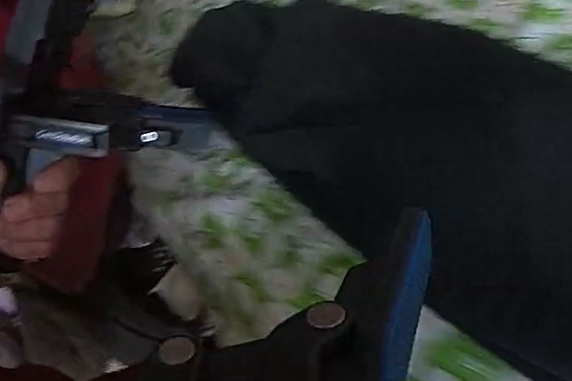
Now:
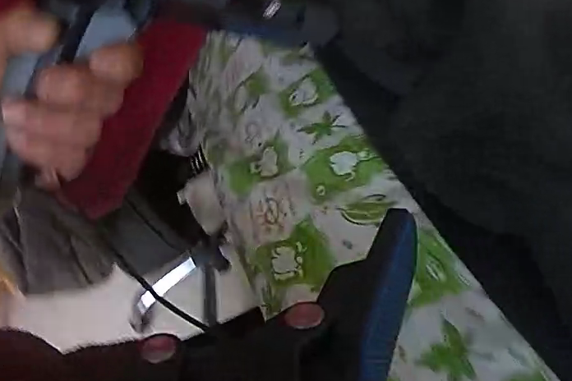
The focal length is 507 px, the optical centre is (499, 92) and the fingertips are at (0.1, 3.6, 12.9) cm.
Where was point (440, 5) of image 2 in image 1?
[270, 49]
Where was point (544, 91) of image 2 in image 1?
[358, 99]
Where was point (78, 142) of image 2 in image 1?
[44, 236]
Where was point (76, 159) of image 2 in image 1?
[46, 247]
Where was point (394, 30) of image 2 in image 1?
[242, 83]
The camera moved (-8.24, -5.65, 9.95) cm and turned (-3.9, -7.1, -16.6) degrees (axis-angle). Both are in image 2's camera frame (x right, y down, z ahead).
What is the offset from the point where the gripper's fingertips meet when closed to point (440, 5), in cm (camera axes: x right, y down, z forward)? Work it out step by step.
In image 1: (270, 49)
Lens distortion: too large to triangulate
Estimated depth: about 29.5 cm
Right of the camera = (x - centre x) * depth / focal length = (440 - 499) * 29.5 / 507 = -3.4 cm
Down from the camera = (y - centre y) * depth / focal length = (5 - 92) * 29.5 / 507 = -5.1 cm
Offset = (right, down, depth) - fingertips = (-3.4, -5.1, 29.5) - (0.1, 3.6, 12.9) = (-3.5, -8.7, 16.6) cm
Between the fingers? no
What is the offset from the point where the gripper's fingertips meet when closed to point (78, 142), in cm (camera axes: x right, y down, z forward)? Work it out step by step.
In image 1: (44, 236)
Lens distortion: too large to triangulate
Estimated depth: about 19.7 cm
Right of the camera: about -22.2 cm
Down from the camera: about 2.7 cm
Offset = (right, down, depth) - fingertips = (-22.2, 2.7, 19.7) - (0.1, 3.6, 12.9) = (-22.3, -0.9, 6.8) cm
Between the fingers? no
